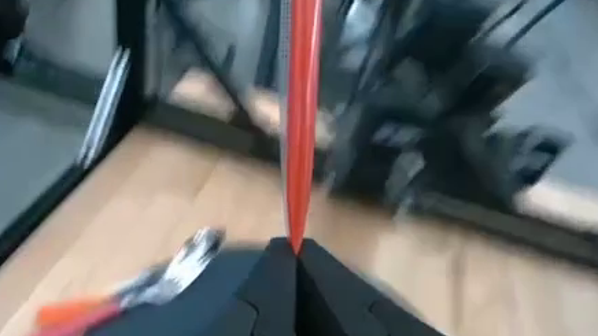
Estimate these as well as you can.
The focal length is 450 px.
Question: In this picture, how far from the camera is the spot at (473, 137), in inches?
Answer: It's roughly 14.9in from the lens.

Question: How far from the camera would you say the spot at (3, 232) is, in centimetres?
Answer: The spot at (3, 232) sits about 46.4cm away.

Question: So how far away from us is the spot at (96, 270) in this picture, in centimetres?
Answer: That's 46.0cm.

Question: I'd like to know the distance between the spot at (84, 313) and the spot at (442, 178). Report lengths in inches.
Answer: Around 14.2in, point to point.

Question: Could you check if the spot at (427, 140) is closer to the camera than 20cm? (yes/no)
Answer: No.

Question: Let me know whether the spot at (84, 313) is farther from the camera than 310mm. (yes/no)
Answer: Yes.

